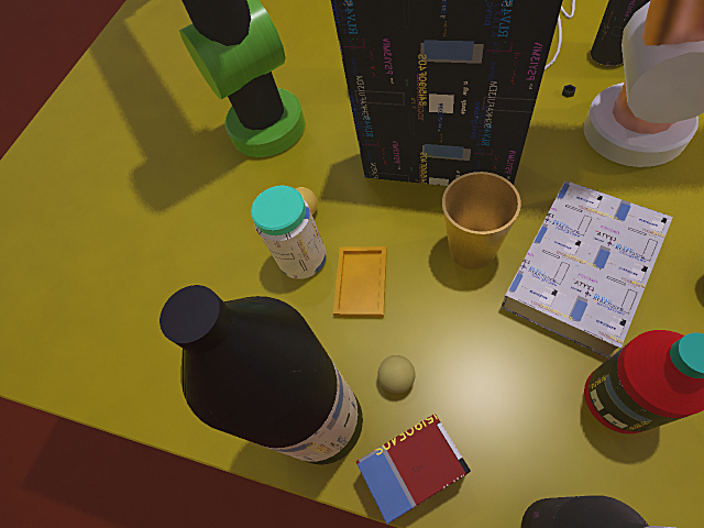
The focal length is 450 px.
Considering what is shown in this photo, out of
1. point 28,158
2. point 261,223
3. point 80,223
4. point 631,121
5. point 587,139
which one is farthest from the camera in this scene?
point 28,158

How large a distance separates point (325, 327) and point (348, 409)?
156 mm

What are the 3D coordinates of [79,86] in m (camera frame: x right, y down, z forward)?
(-0.513, -0.335, 0.840)

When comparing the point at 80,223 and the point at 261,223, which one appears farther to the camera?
the point at 80,223

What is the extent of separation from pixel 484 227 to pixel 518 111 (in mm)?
140

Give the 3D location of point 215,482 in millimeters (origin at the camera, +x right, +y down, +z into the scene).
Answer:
(-384, 612, 1249)

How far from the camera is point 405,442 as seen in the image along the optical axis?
1.314 feet

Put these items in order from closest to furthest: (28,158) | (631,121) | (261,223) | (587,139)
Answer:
(261,223) < (631,121) < (587,139) < (28,158)

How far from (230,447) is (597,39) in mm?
737

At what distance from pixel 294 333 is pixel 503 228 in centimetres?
27.1

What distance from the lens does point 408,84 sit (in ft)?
1.550

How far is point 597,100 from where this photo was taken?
0.592 meters

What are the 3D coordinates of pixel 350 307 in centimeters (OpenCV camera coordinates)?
(-0.2, 5.3, 53.9)

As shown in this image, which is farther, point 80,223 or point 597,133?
point 80,223

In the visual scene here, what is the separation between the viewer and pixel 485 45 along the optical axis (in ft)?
1.356

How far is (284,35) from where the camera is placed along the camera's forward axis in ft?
2.688

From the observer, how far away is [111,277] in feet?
2.025

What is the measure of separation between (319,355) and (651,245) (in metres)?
0.407

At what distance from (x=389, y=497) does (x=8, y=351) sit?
1.747 feet

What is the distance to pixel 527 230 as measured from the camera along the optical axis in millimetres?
556

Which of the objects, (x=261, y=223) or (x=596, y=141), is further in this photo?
(x=596, y=141)

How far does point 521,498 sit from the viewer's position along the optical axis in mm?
423

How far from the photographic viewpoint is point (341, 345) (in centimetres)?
52.1
